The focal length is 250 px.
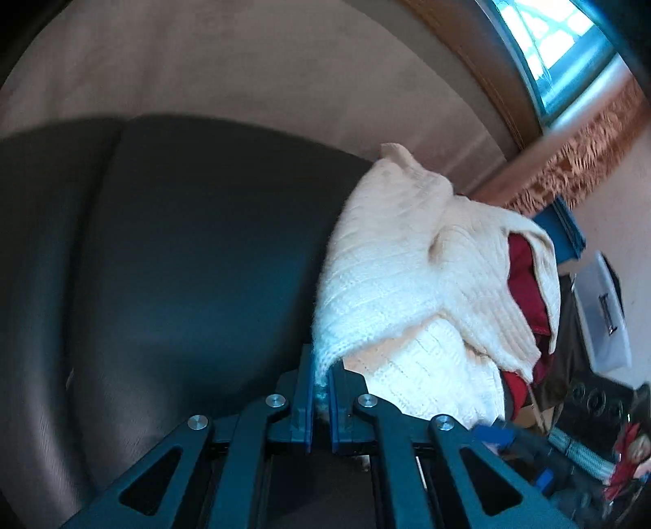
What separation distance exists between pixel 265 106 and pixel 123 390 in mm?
440

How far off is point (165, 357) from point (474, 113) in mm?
711

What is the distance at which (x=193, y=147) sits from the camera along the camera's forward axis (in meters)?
0.254

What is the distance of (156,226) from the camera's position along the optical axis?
0.188 m

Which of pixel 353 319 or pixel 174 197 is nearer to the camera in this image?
pixel 353 319

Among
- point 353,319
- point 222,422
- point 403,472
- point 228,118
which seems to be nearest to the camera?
point 403,472

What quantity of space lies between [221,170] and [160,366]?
0.222 metres

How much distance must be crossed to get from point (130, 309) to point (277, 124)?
0.400m

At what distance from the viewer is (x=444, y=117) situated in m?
0.435

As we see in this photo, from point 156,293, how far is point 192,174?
0.481 feet

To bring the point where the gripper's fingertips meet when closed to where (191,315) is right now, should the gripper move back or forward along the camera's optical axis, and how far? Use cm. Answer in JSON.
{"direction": "forward", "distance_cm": 4.1}

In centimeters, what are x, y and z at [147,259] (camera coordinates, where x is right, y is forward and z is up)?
(-14.4, 17.0, 1.5)

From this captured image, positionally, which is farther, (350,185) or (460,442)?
(350,185)

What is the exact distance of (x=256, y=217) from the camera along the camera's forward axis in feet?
0.823

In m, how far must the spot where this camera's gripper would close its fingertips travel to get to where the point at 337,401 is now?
0.052

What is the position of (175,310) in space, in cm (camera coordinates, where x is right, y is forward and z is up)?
(-11.2, 16.6, -2.5)

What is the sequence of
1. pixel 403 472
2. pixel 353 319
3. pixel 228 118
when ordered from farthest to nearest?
pixel 228 118
pixel 353 319
pixel 403 472

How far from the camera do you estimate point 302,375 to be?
0.093 meters

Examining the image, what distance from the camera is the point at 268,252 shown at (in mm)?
237

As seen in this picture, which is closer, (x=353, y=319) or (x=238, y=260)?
(x=353, y=319)

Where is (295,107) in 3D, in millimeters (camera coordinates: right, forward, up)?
(-48, 374, 305)

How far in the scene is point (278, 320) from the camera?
207 mm

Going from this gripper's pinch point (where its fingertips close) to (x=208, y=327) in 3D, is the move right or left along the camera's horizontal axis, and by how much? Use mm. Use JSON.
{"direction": "left", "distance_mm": 86}

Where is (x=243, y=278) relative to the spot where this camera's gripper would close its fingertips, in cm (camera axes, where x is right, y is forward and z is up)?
(-6.8, 8.0, 3.4)

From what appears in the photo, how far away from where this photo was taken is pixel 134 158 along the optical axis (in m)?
0.203

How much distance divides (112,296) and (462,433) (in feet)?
0.733

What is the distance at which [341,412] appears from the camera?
75 millimetres
